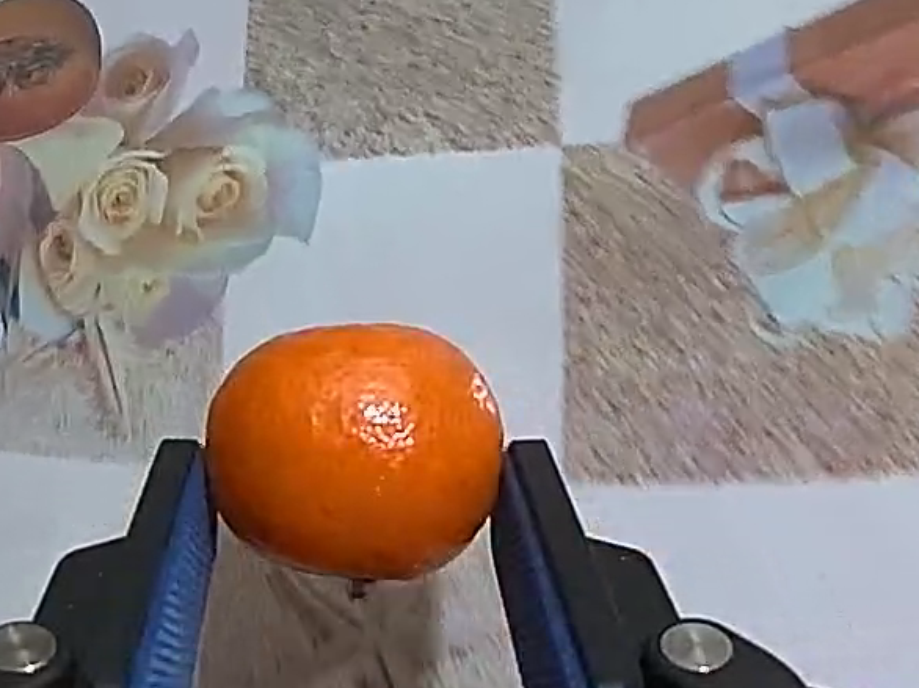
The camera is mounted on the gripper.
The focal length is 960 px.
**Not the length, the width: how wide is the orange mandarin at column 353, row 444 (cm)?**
The span of the orange mandarin at column 353, row 444 from edge to edge is 3.7 centimetres.

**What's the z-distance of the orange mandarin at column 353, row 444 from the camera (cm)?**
The camera depth at the orange mandarin at column 353, row 444 is 11.2 centimetres.

